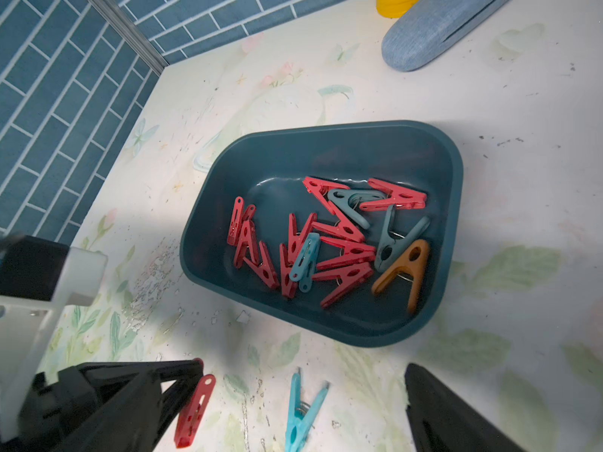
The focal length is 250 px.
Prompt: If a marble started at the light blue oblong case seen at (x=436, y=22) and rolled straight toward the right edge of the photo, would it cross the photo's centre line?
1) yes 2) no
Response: 2)

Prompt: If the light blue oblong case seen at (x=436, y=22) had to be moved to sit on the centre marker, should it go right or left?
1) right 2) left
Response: 2)

